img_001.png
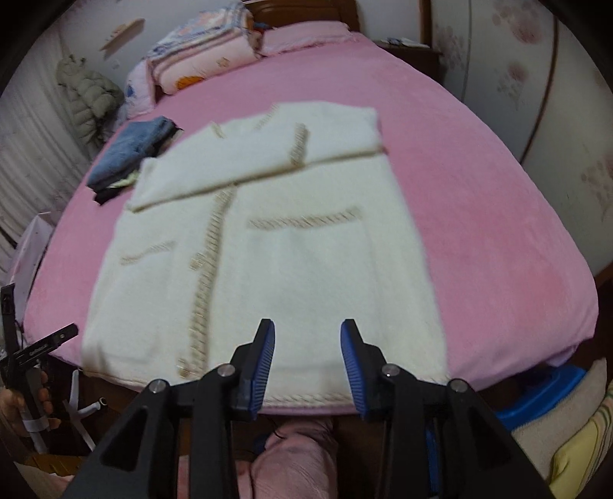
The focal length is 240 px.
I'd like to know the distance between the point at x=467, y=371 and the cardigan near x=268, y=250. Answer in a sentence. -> It's about 26.7 centimeters.
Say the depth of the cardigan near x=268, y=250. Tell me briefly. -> Estimated at 28.4 centimeters.
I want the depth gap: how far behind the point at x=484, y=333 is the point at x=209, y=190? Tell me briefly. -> 19.3 centimeters, approximately.
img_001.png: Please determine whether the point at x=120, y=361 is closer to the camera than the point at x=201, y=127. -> Yep.
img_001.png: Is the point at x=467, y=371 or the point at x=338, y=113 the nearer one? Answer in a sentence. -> The point at x=467, y=371 is in front.
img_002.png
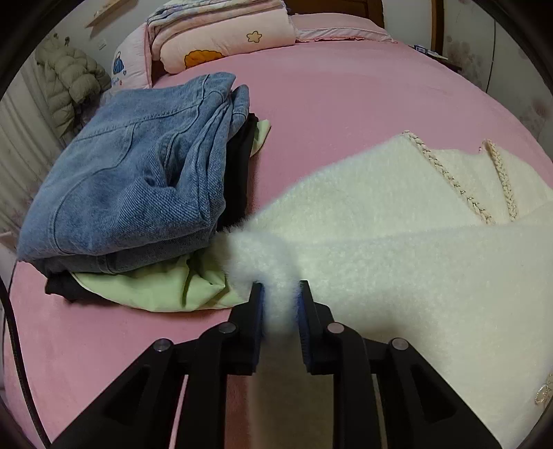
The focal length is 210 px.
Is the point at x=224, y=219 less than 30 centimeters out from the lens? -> Yep.
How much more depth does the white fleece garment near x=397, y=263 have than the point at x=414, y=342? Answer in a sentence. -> I'd say 2.7 centimeters.
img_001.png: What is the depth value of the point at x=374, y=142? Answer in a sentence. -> It's roughly 35.7 centimeters from the lens.
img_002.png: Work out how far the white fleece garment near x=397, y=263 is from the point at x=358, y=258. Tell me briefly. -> Around 2.8 centimeters.
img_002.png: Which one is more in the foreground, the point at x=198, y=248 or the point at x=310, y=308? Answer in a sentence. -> The nearer one is the point at x=310, y=308.
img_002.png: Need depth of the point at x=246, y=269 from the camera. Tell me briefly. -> Roughly 12.7 centimeters.
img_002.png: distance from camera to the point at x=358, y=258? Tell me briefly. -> Somewhere near 12.8 centimeters.
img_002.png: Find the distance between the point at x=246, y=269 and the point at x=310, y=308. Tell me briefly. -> Roughly 5.0 centimeters in a straight line.
